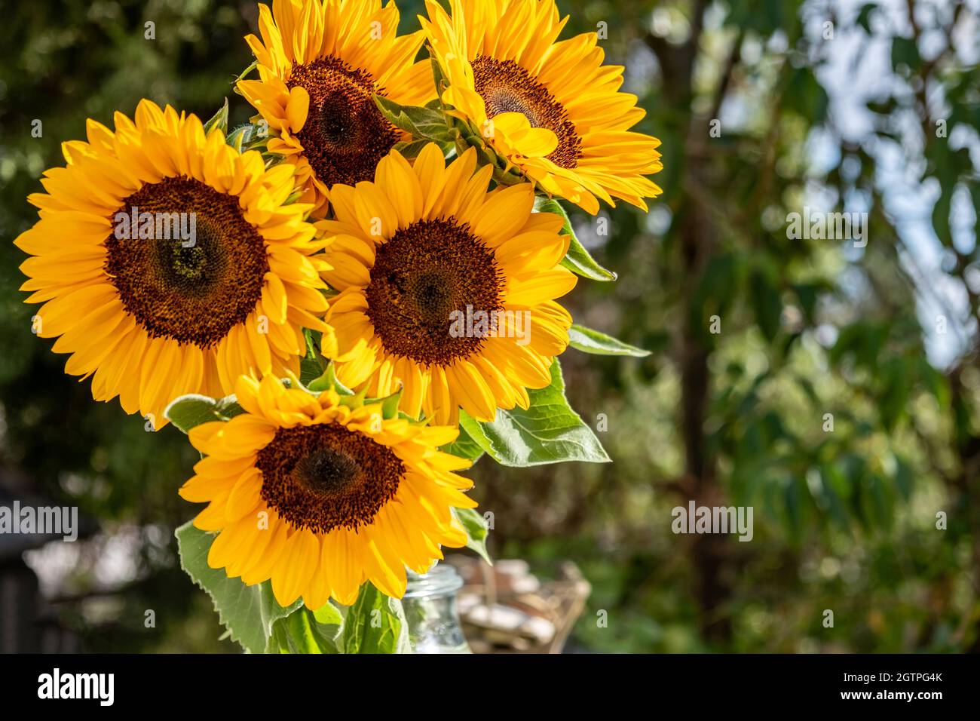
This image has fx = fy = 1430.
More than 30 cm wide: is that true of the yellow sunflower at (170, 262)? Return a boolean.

False

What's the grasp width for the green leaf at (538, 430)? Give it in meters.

0.062

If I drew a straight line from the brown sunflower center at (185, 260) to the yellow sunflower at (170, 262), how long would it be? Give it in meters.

0.009

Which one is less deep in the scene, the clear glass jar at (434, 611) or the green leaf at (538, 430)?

green leaf

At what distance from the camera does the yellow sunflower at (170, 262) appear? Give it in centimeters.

63.6

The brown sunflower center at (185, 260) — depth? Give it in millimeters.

631

